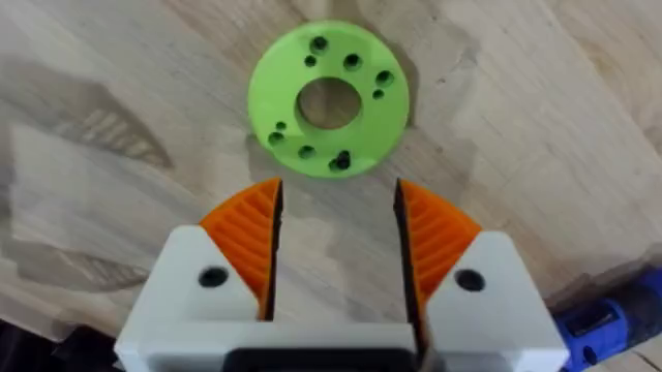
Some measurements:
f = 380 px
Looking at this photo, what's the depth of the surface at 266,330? 11.4 cm
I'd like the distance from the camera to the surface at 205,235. 15.7 cm
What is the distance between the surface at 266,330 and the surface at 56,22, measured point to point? 20.2 cm
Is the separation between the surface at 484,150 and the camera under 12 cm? nope
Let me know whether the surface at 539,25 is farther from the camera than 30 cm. nope
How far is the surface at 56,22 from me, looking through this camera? 20.1 cm
